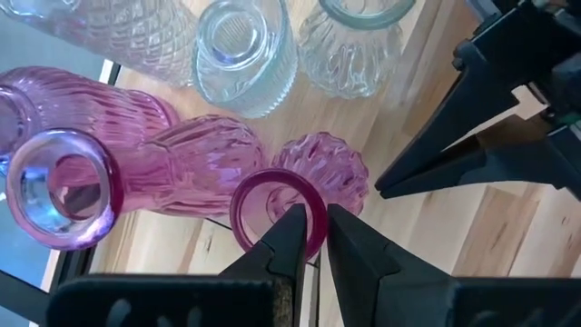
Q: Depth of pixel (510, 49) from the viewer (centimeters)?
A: 9.8
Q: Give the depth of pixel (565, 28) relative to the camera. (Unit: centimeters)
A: 9.2
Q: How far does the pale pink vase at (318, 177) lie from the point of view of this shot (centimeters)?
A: 14.6
